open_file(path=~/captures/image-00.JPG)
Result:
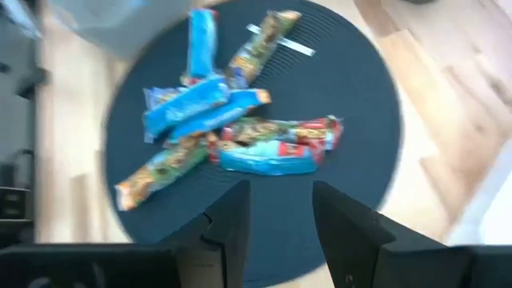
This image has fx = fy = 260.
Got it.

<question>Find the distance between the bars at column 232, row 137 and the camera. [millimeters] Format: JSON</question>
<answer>{"result_mm": 297}</answer>
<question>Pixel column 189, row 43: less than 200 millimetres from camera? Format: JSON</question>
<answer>{"result": false}</answer>
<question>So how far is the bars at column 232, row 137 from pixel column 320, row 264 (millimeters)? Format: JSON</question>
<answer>{"result_mm": 162}</answer>
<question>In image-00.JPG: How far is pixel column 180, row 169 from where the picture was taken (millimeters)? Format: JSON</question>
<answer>{"result_mm": 303}</answer>
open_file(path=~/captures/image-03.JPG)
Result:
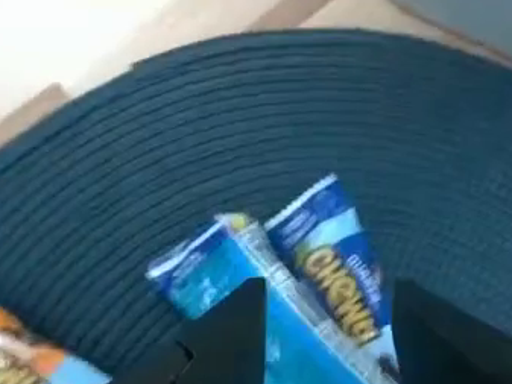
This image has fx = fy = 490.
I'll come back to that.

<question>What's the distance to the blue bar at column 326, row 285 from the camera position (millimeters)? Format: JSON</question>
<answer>{"result_mm": 155}</answer>
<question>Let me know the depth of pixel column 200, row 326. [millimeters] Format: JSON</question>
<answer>{"result_mm": 79}</answer>
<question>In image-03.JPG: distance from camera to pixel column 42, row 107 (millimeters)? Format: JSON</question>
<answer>{"result_mm": 196}</answer>
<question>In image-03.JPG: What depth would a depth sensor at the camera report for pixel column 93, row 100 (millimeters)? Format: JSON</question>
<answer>{"result_mm": 197}</answer>
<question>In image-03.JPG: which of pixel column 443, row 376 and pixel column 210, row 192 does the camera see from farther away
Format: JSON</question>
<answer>{"result": "pixel column 210, row 192"}</answer>
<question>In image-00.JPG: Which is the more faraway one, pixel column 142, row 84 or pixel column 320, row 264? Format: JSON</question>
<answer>{"result": "pixel column 142, row 84"}</answer>
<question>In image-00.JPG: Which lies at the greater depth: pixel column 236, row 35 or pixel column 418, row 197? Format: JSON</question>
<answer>{"result": "pixel column 236, row 35"}</answer>
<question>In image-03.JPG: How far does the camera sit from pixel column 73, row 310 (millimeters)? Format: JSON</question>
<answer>{"result_mm": 172}</answer>
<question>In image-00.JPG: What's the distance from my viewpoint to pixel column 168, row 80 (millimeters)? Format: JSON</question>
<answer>{"result_mm": 365}</answer>
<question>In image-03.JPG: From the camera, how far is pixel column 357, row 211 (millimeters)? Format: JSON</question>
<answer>{"result_mm": 187}</answer>
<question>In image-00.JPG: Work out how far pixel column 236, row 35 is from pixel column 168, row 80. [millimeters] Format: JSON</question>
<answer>{"result_mm": 113}</answer>
